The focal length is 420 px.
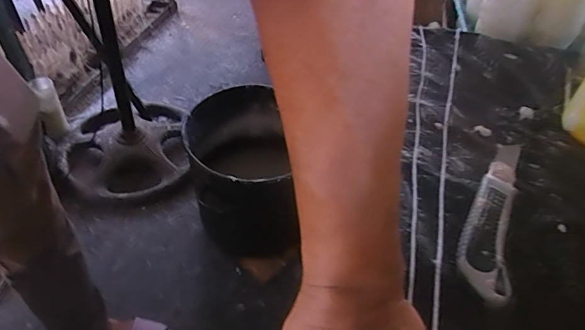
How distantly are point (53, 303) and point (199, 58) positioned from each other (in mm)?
1319

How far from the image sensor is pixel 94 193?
1.290 meters

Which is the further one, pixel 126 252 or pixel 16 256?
pixel 126 252

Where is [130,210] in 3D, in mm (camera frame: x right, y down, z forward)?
(-488, 135, 1271)

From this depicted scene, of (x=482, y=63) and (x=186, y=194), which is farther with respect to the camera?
(x=186, y=194)

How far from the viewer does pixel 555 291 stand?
0.970ft

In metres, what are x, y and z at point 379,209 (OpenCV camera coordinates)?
(0.045, 0.023, 0.219)

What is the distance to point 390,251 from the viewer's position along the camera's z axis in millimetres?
234

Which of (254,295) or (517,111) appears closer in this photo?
(517,111)

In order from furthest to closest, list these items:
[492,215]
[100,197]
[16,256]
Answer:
[100,197], [16,256], [492,215]

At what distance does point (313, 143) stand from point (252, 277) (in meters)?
0.975

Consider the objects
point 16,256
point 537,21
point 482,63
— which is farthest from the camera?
point 16,256

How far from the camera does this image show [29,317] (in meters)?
1.042

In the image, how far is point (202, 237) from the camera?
3.973 feet

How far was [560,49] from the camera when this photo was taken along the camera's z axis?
19.34 inches

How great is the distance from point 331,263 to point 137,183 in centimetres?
122.9

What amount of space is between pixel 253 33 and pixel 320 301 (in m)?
1.909

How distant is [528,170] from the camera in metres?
0.371

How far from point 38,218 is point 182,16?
1.808 meters

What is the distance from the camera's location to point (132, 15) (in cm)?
199.7

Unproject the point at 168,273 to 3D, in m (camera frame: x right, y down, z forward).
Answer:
(-0.333, 0.289, 1.133)

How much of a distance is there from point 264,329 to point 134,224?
0.491m

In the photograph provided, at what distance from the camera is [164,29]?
2043 mm
